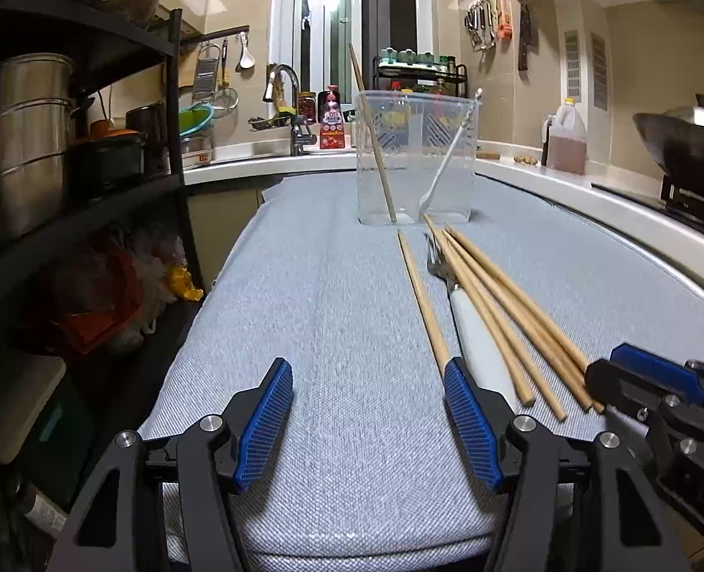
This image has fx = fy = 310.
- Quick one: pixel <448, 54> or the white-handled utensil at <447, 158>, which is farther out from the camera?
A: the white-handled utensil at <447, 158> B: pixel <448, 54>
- B: pixel <448, 54>
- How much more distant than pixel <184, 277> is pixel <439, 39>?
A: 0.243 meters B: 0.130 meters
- A: 0.243 meters
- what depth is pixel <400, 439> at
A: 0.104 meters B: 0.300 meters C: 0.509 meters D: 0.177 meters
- A: 0.104 meters
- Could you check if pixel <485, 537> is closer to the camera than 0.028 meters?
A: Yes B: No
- B: No
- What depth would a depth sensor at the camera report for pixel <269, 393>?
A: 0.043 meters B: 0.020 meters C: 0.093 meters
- C: 0.093 meters
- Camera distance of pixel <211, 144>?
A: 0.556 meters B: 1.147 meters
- B: 1.147 meters
